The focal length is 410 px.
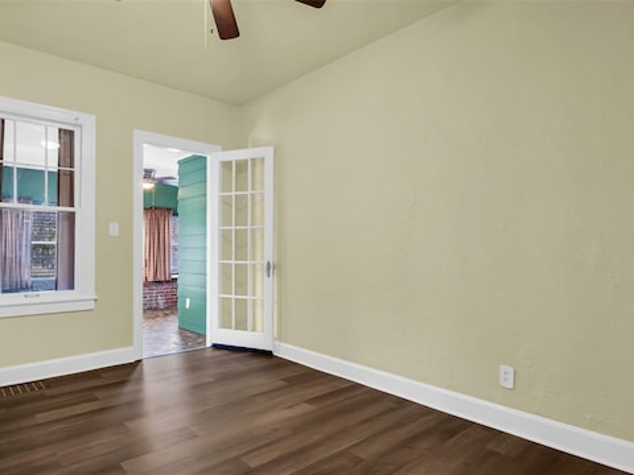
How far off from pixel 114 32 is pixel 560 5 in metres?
2.96

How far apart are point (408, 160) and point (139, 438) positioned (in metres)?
2.52

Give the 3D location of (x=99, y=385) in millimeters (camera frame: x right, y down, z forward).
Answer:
(-1707, 1165, 3087)

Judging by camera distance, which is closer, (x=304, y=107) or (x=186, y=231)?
(x=304, y=107)

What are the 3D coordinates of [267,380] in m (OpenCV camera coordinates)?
(-0.41, 1.17, 3.29)

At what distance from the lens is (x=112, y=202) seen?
3652 millimetres

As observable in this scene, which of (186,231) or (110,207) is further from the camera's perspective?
(186,231)

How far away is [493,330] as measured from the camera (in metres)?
2.57

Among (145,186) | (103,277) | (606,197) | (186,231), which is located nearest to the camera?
(606,197)

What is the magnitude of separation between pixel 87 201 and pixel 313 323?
7.59 ft

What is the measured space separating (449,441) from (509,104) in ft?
6.57

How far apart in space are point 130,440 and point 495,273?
237 cm

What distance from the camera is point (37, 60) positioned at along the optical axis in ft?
10.6

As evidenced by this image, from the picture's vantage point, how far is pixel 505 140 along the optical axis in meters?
2.53

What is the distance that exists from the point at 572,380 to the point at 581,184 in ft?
3.47

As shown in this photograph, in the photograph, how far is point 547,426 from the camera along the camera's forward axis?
2.33 meters

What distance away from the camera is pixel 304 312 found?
3.83 meters

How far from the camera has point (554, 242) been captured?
2337 mm

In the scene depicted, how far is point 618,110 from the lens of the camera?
2131 mm

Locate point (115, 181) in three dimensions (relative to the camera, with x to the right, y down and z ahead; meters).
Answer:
(-1.88, -0.52, 3.67)

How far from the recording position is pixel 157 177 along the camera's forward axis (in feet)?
25.9

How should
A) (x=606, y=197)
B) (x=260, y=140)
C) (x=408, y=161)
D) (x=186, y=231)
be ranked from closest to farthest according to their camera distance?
(x=606, y=197) → (x=408, y=161) → (x=260, y=140) → (x=186, y=231)

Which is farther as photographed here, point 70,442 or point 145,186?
point 145,186
